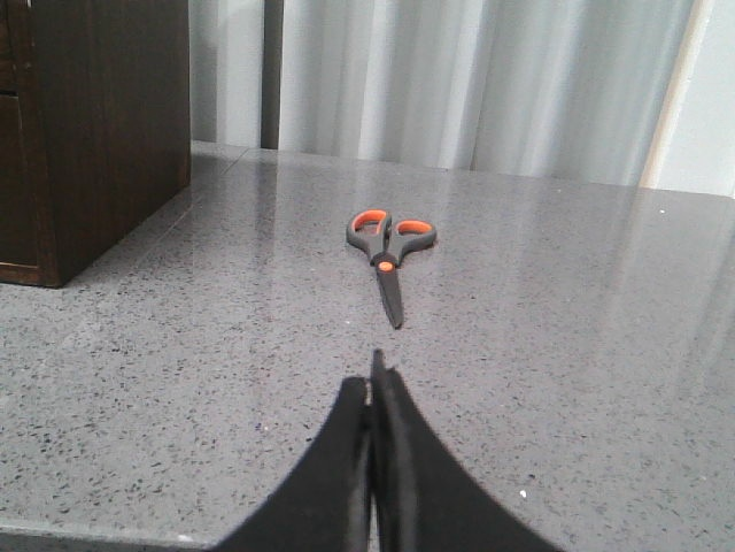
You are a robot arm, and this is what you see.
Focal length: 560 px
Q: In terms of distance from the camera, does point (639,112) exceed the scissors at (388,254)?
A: Yes.
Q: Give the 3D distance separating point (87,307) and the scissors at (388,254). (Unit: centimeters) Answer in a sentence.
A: I'd say 21.2 cm.
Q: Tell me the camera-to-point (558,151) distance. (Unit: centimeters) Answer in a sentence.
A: Its depth is about 78.1 cm.
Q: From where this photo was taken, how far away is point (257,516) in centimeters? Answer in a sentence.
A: I'd say 6.8 cm.
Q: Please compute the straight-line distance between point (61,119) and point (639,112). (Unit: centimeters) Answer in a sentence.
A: That's roughly 69.5 cm.
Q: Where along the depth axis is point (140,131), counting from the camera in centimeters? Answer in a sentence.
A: It's roughly 43.9 cm from the lens.
